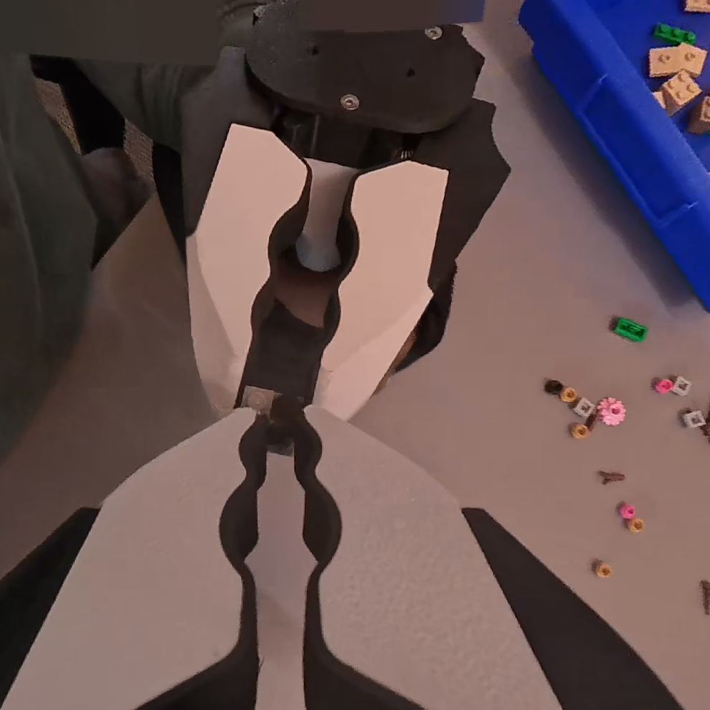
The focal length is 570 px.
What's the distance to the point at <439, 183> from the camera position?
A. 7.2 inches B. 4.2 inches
A.
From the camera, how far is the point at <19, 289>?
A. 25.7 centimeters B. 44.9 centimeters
A.
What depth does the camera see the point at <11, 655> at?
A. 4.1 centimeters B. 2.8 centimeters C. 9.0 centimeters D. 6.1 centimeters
D.
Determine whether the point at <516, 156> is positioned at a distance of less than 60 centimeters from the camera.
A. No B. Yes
B.
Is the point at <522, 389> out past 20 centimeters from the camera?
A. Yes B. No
A.
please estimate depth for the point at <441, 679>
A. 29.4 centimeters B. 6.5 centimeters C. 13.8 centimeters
B.
